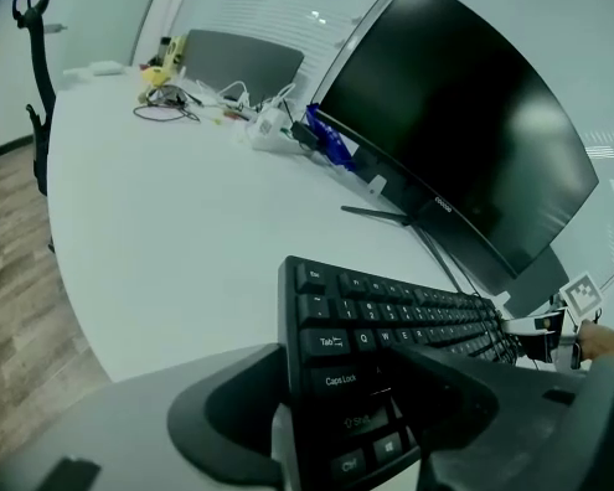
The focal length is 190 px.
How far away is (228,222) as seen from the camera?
0.644 feet

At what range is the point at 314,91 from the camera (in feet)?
1.666

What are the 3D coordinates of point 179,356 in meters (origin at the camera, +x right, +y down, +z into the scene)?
(-0.082, 0.067, 0.098)

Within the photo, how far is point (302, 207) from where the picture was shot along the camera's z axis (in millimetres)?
280

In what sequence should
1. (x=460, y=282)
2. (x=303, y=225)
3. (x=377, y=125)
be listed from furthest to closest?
(x=460, y=282) → (x=377, y=125) → (x=303, y=225)

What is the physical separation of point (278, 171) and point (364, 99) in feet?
0.656

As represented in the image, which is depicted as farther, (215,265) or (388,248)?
(388,248)

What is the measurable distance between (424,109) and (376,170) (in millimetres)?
230

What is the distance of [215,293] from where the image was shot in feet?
0.455

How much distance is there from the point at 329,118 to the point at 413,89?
158mm

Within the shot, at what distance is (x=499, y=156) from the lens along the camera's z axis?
22.1 cm

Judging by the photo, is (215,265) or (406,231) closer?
(215,265)

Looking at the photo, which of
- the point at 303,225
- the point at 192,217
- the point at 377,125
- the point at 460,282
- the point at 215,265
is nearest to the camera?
the point at 215,265

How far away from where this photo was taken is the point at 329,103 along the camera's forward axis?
296 millimetres

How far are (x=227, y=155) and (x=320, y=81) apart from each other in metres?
0.443

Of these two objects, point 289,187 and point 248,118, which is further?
point 248,118

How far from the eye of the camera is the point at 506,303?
1.262ft

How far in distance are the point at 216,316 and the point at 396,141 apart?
14.26 inches

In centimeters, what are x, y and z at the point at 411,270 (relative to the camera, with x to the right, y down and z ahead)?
(18.1, 4.4, 29.2)

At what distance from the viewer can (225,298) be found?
14.0cm

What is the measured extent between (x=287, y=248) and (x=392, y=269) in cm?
16.7

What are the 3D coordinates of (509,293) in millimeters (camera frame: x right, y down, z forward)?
(627, 148, 372)

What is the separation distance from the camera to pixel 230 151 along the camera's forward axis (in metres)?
0.310
